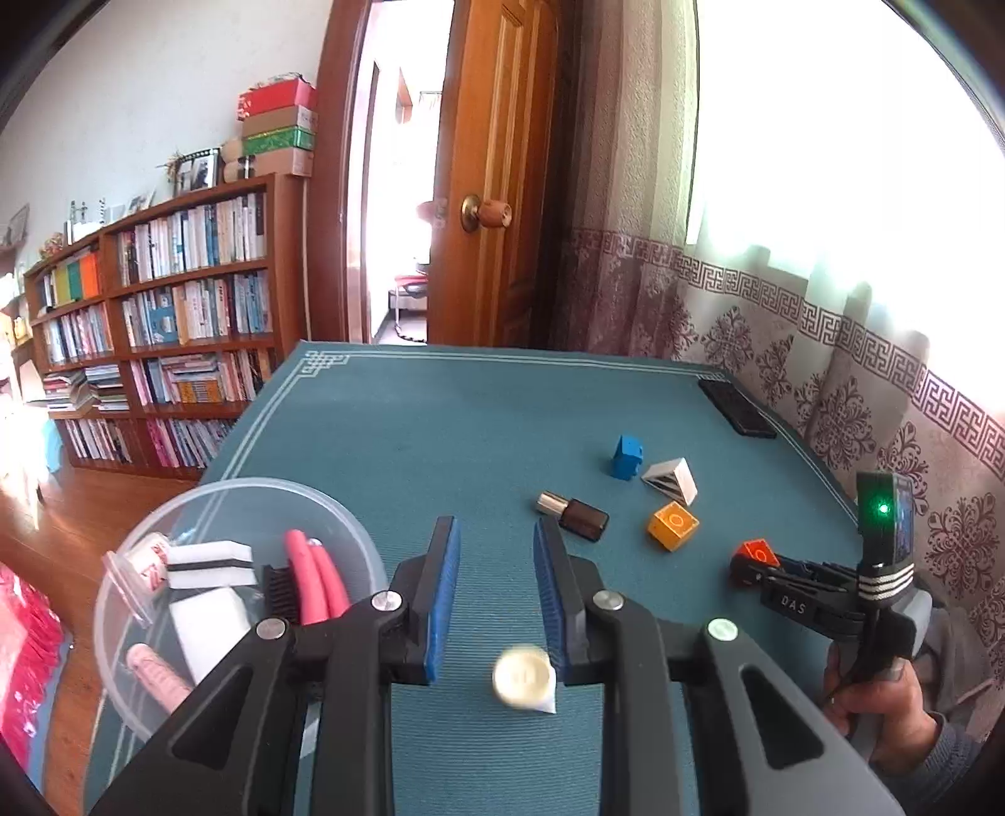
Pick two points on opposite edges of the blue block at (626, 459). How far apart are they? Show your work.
Physical span ≈ 4.2 cm
Opposite edges: (620, 479), (634, 438)
Span in pixels = √((634 − 620)² + (479 − 438)²) = 43 px
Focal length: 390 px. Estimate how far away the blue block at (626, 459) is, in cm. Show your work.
Distance from the camera = focal length × physical span ÷ span in pixels = 390 × 4.2 ÷ 43 = 38.1 cm
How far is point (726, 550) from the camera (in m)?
0.288
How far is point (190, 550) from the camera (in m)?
0.172
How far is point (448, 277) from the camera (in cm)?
62.3
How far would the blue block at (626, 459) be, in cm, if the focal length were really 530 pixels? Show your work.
Distance from the camera = focal length × physical span ÷ span in pixels = 530 × 4.2 ÷ 43 = 51.8 cm
